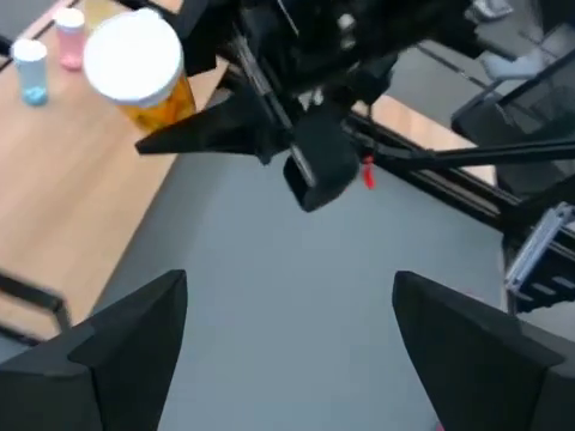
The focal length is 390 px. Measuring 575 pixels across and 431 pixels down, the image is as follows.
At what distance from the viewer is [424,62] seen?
247.8 centimetres

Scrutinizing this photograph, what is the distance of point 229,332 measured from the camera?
1.309ft

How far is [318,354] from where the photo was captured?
43.1 cm

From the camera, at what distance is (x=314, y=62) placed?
0.216 meters

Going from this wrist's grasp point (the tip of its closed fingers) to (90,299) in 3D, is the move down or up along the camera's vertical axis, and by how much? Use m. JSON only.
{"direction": "down", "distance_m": 0.052}

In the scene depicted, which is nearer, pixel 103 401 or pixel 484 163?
pixel 103 401

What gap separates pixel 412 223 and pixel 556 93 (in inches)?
56.21

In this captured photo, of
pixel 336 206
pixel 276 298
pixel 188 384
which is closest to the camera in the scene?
pixel 188 384

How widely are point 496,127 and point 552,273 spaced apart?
1.168 m

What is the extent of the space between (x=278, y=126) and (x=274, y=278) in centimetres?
27.5

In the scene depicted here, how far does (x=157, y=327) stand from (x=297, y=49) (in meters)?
0.172

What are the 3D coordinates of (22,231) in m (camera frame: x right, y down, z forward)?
(-0.229, 0.014, 0.316)

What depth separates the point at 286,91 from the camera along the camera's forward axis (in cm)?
21.7

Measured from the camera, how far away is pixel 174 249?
1.361 feet

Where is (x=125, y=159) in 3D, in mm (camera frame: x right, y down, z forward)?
(-168, -58, 390)

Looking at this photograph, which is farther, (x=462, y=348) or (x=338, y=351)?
(x=338, y=351)

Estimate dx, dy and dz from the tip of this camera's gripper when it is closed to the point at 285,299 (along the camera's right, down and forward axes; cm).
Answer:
(-0.4, 7.7, 33.5)

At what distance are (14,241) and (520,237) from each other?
0.706m

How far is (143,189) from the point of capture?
38.4cm

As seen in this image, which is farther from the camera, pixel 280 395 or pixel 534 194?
pixel 534 194

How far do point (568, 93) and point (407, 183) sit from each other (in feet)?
4.505

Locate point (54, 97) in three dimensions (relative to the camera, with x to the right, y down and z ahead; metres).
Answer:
(-0.244, -0.124, 0.387)

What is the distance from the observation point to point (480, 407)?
7.4 cm

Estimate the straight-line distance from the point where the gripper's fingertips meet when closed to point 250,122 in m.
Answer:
0.124

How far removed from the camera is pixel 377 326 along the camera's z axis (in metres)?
0.482

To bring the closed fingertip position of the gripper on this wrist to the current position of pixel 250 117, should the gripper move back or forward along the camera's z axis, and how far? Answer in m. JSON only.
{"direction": "forward", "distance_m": 0.098}

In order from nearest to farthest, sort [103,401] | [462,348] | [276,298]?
[103,401] → [462,348] → [276,298]
